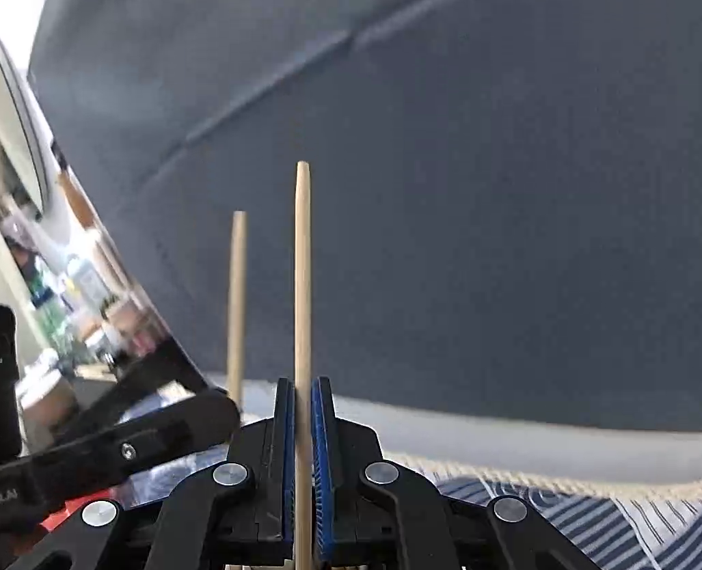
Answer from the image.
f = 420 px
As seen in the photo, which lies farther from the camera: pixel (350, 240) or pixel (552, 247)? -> pixel (350, 240)
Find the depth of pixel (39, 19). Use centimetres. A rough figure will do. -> 37
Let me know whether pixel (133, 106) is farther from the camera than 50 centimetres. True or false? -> false
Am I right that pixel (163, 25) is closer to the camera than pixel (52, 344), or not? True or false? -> true
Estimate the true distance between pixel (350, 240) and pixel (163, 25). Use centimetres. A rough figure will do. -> 24
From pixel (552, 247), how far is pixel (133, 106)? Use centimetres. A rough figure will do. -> 40
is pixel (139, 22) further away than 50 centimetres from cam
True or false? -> false
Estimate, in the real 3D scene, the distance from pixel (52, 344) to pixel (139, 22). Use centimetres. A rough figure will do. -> 106
